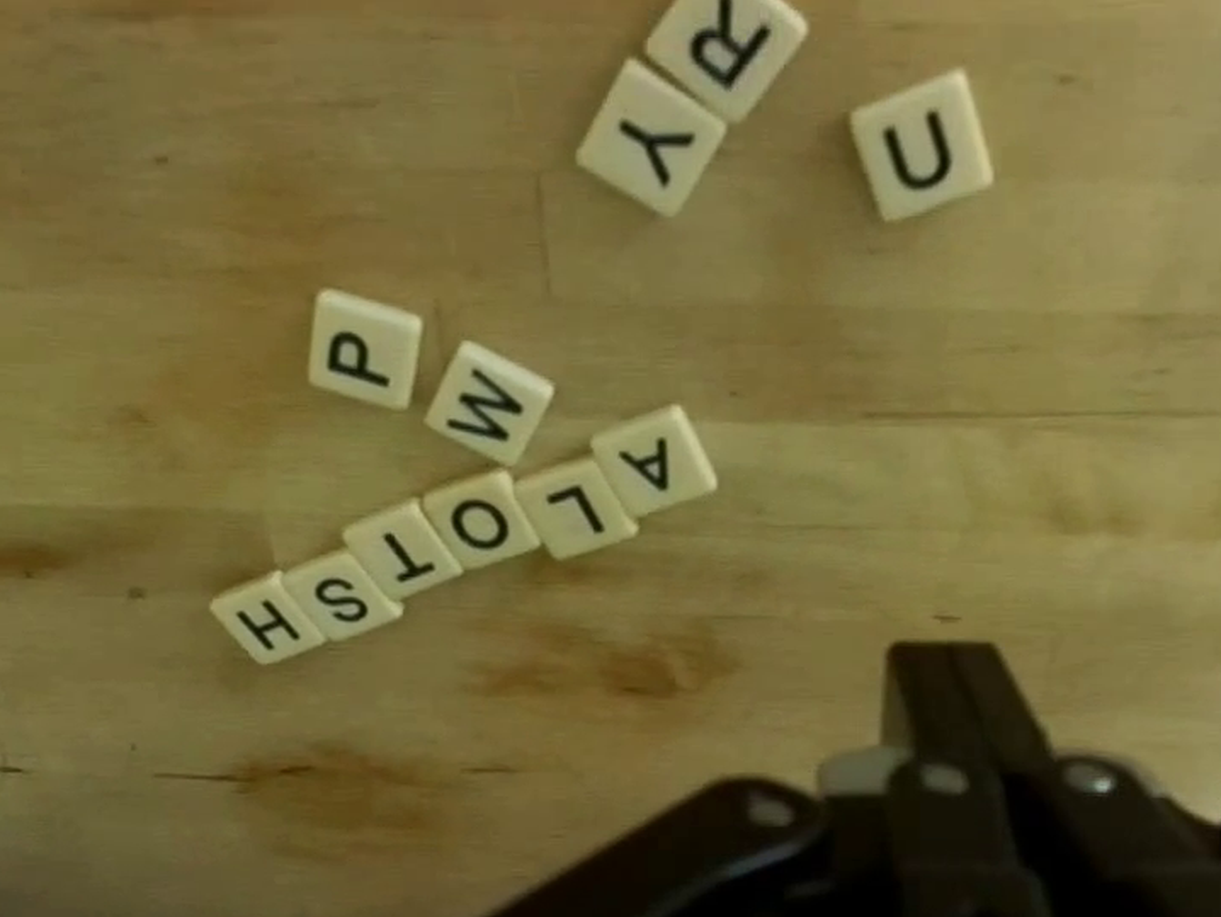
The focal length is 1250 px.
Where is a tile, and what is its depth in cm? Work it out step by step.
Location: (653, 138)
Endpoints: (601, 110), (703, 170)
Apparent size = √((703 - 601)² + (170 - 110)²) = 118 px
Physical size ≈ 1.9 cm
Depth = focal length × physical size / apparent size = 1250 × 1.9 / 118 = 20.1 cm
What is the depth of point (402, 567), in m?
0.257
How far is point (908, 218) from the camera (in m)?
0.211
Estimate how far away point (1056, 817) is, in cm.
12.1
